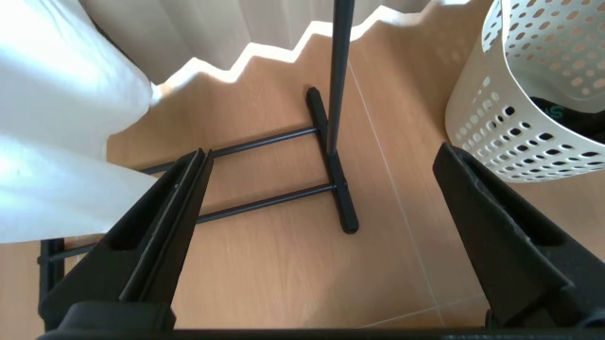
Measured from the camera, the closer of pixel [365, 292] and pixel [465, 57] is pixel [365, 292].
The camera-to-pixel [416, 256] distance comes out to 73.2 centimetres.
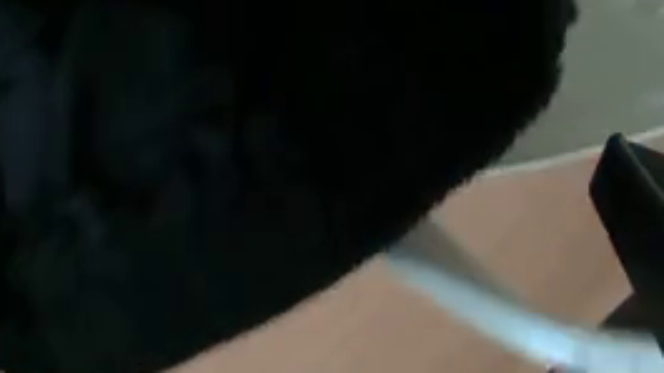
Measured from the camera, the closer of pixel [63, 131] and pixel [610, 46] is pixel [63, 131].
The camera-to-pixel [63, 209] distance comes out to 18.5 centimetres.
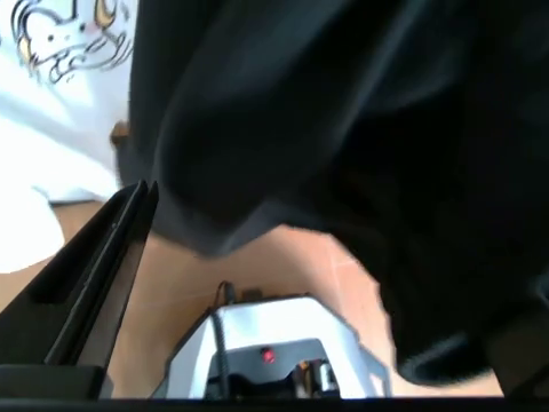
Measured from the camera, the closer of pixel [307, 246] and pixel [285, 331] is pixel [285, 331].
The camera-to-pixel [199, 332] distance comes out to 83.9 centimetres.
